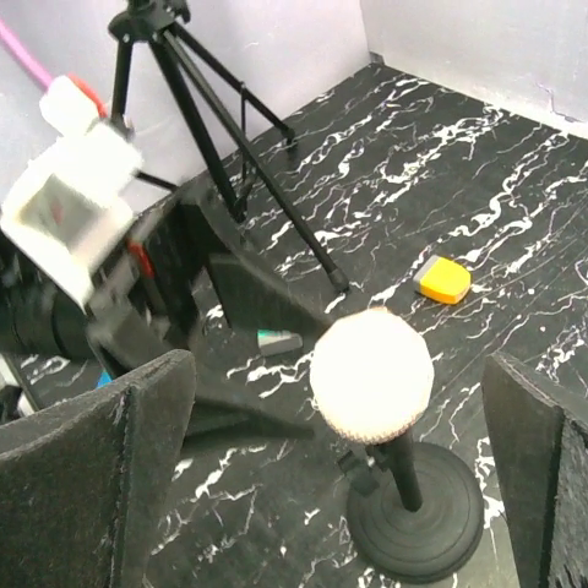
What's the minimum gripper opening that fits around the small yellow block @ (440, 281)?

My estimate is 5.6 cm.

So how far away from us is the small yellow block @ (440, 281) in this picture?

It's about 56.0 cm away.

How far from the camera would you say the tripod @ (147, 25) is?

About 47.9 cm from the camera.

